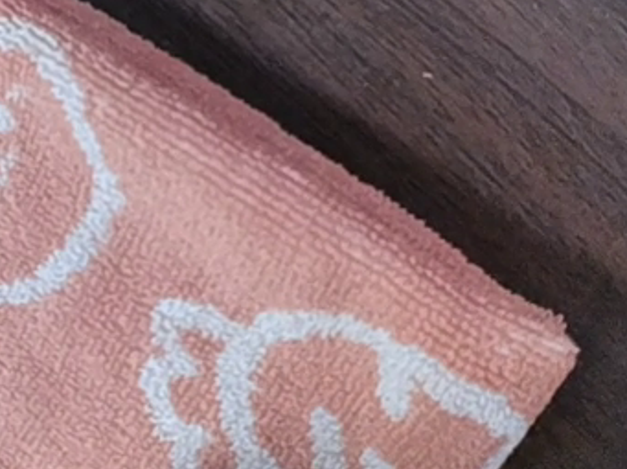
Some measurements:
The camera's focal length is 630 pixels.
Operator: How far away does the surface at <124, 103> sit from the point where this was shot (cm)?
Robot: It's 8.7 cm away.
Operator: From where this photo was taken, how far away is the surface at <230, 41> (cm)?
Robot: Around 10.4 cm.
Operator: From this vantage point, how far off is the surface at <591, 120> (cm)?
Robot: Somewhere near 9.7 cm.
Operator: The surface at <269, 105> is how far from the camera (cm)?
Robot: Roughly 10.3 cm from the viewpoint.
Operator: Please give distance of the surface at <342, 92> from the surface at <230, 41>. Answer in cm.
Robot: Around 2.2 cm, point to point.
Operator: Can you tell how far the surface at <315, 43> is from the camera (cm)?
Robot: Somewhere near 10.3 cm.
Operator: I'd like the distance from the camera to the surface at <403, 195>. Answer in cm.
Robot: About 10.1 cm from the camera.
